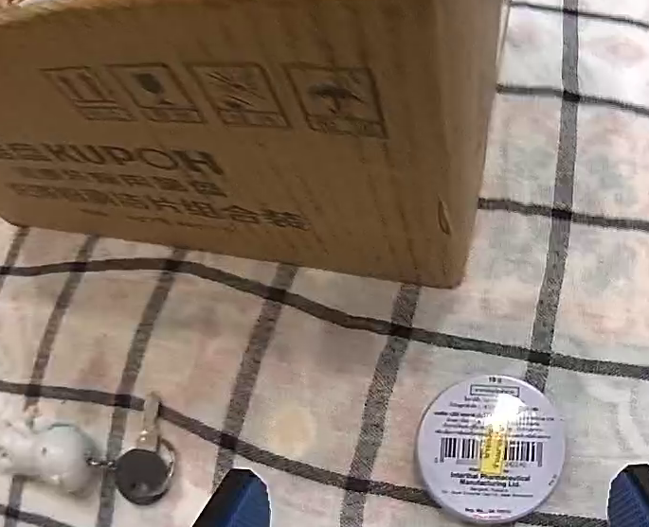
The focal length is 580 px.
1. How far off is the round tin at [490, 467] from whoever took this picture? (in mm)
roughly 173 mm
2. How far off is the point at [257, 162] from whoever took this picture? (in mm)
roughly 151 mm
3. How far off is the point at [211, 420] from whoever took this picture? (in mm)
roughly 219 mm
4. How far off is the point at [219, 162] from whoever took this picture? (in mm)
roughly 155 mm
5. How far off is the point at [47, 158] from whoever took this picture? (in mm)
roughly 181 mm
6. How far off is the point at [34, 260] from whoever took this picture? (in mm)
roughly 272 mm
